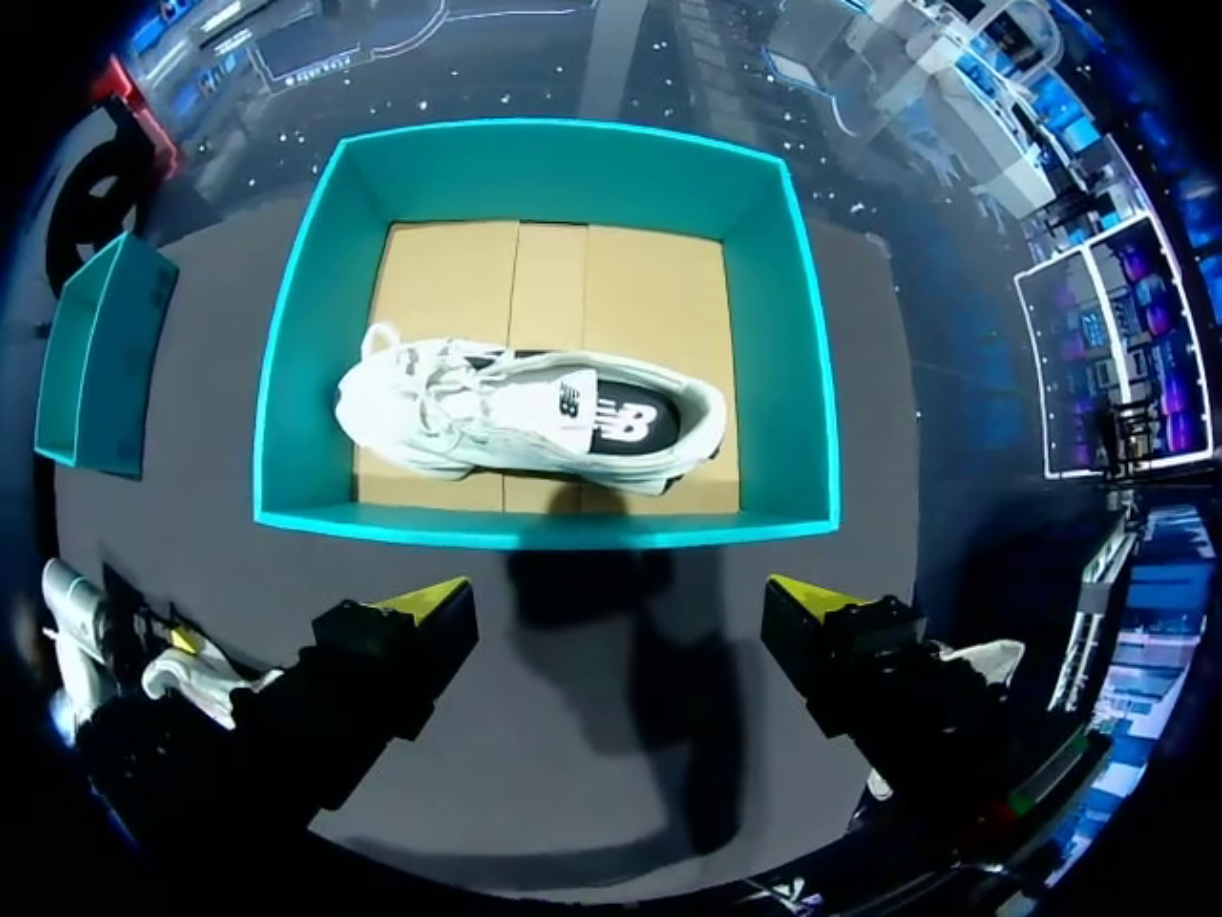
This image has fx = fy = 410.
the shoe at column 443, row 409 real width (centimetres): 7.4
depth of the teal shoebox at column 596, row 172 (centimetres): 28.8
the shoe at column 443, row 409 distance from viewpoint (centimetres): 23.9
